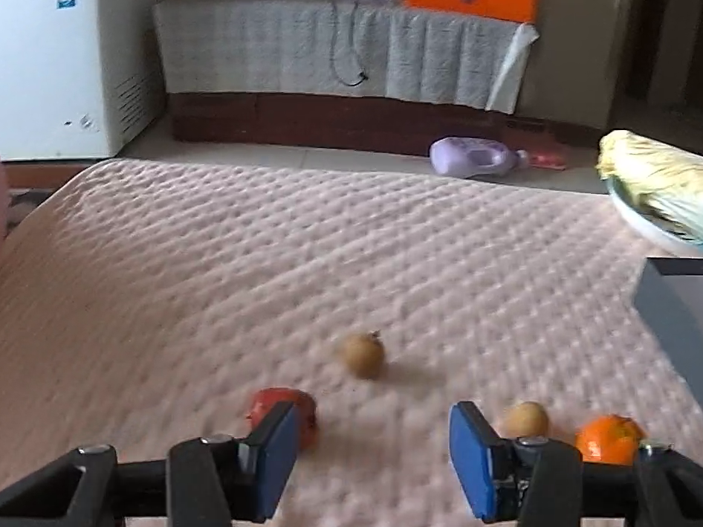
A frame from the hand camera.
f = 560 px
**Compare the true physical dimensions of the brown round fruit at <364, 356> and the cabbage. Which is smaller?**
brown round fruit

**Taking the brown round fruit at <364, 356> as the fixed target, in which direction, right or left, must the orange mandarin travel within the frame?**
left

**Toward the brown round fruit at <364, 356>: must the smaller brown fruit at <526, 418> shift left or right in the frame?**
left

